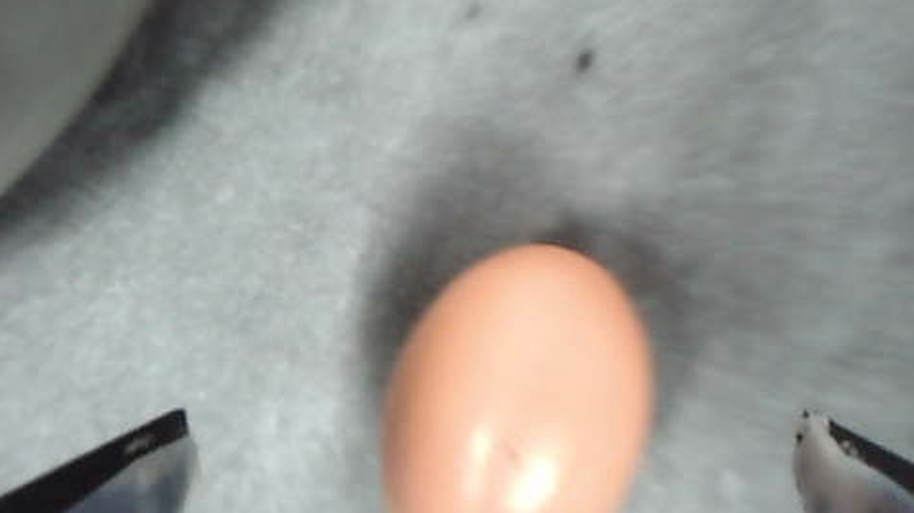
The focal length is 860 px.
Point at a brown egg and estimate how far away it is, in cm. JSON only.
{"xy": [519, 402], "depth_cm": 13.9}
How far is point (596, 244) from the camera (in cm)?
17.1
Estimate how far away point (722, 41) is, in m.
0.171
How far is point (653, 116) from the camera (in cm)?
17.1
